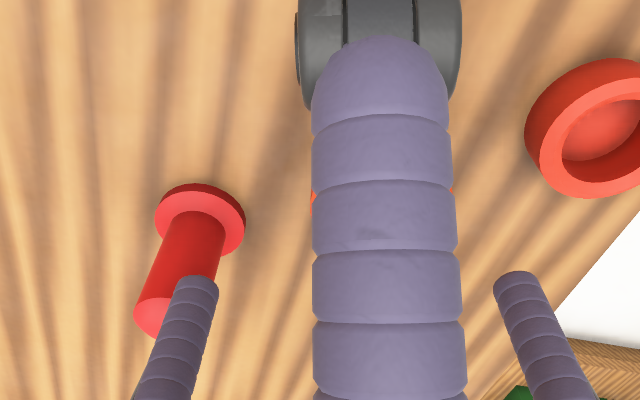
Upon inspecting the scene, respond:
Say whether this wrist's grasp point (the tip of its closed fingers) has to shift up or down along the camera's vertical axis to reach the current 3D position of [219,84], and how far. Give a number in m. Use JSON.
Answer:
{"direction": "up", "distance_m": 0.049}

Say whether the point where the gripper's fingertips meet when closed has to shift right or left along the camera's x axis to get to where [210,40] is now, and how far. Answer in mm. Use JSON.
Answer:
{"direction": "left", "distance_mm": 50}

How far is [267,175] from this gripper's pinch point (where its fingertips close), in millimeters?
84

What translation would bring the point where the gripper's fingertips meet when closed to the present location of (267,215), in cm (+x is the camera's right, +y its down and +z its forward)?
(-3.5, 0.4, 9.0)

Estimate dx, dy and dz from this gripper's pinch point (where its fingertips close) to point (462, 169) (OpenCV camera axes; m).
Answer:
(0.053, -0.017, 0.072)

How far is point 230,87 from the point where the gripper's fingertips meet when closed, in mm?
83

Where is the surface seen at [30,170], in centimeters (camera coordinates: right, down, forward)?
(-13.0, -1.3, 20.7)

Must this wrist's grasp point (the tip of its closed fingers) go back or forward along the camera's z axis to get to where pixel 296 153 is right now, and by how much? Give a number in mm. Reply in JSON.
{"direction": "forward", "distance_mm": 69}

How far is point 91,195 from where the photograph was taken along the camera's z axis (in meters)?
0.215

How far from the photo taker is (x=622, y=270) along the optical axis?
4.391 ft

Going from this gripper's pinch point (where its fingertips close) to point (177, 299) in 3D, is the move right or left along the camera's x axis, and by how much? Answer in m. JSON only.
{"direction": "left", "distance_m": 0.052}

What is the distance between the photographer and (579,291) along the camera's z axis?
1396mm

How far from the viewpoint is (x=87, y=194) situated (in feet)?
0.705

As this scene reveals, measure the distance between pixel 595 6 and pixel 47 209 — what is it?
245mm

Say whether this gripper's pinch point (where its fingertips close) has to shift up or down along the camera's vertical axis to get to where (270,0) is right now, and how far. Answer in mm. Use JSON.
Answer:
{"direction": "up", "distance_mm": 73}

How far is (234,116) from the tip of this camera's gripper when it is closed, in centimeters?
8.3

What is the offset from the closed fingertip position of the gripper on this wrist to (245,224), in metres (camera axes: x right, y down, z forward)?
(-0.046, 0.008, 0.092)

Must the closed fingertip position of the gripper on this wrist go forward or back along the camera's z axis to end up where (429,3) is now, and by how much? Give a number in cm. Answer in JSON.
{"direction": "back", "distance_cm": 8.7}

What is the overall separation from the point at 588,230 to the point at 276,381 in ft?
0.687
